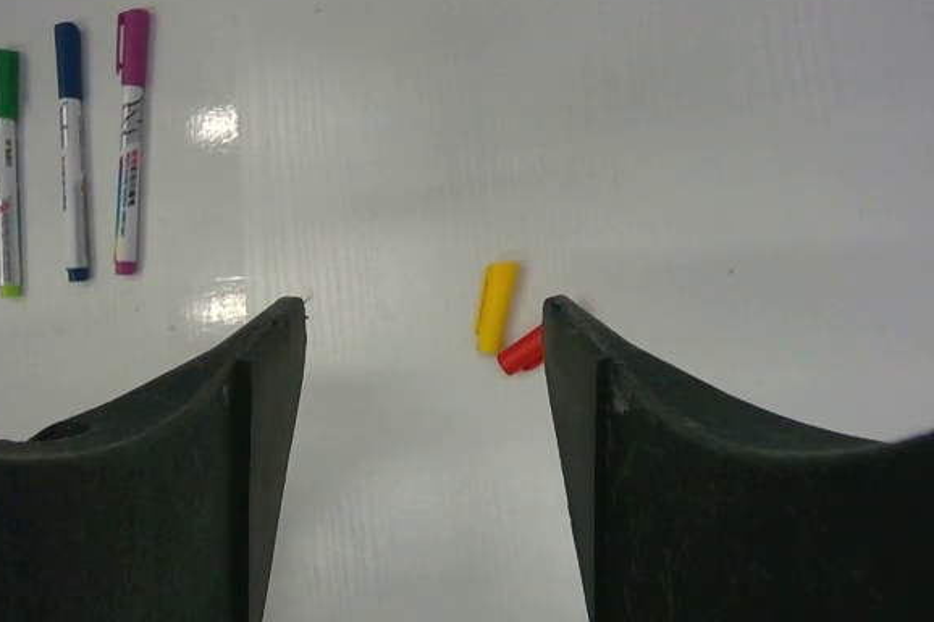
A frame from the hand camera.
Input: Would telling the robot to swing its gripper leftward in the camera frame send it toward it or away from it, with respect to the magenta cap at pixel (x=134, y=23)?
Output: toward it
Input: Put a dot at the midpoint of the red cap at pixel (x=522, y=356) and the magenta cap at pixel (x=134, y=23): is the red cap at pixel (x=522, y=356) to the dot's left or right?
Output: right
